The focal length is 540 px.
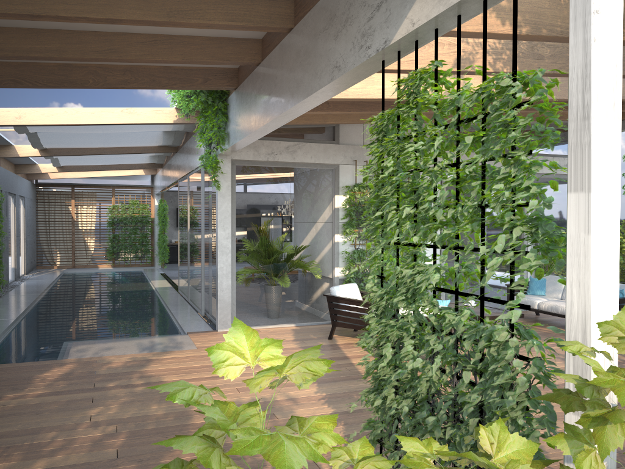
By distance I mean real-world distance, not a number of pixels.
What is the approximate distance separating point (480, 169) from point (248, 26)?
301cm

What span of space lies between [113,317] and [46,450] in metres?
6.35

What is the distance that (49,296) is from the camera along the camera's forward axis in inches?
506

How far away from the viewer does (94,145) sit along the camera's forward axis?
11.9 metres

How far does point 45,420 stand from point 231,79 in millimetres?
4466

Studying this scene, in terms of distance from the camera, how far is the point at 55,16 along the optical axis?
4.20m

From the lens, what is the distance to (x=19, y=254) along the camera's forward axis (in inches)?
633

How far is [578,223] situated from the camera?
6.39 ft

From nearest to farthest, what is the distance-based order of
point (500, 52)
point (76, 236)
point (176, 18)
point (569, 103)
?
point (569, 103) < point (176, 18) < point (500, 52) < point (76, 236)

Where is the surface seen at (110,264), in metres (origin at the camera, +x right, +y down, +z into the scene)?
(-7.63, 1.14, 20.47)

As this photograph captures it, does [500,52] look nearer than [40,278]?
Yes

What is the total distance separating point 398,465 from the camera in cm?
310

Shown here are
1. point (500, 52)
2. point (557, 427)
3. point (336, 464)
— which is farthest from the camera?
point (500, 52)

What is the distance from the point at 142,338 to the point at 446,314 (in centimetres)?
614

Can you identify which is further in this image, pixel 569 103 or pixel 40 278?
pixel 40 278

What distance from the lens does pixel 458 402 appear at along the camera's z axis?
99.0 inches

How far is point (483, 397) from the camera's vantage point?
247cm

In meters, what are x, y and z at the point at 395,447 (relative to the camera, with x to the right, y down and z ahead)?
(0.49, 1.25, 3.19)

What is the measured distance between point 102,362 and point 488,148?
5543 mm

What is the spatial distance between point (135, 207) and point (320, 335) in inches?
570

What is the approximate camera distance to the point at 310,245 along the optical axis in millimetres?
8889

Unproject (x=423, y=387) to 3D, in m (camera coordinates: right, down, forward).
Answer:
(0.59, 0.82, 2.89)

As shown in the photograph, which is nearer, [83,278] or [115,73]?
[115,73]
